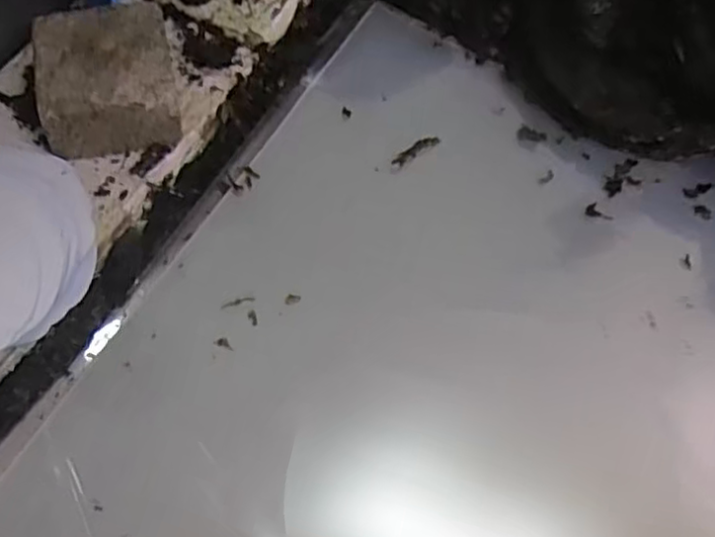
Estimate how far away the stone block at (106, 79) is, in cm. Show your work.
Opposite edges: (106, 5), (106, 156)
True span ≈ 11.5 cm
Span in the image = 156 − 5 = 151 px
Focal length ≈ 660 px
Distance from the camera = focal length × true span ÷ span in the image = 660 × 11.5 ÷ 151 = 50.3 cm
